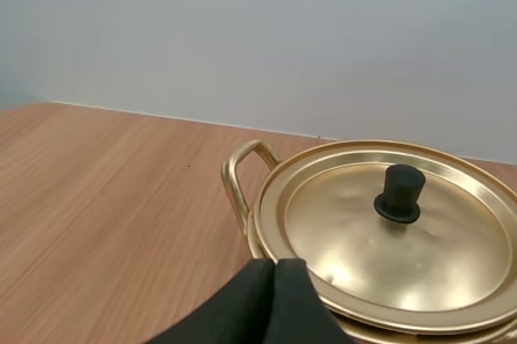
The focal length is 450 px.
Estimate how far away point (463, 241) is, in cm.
24.9
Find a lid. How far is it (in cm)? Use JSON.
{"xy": [419, 247], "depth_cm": 23.7}
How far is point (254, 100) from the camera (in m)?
0.482
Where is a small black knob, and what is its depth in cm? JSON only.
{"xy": [395, 205], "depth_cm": 24.5}
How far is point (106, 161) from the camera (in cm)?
41.0
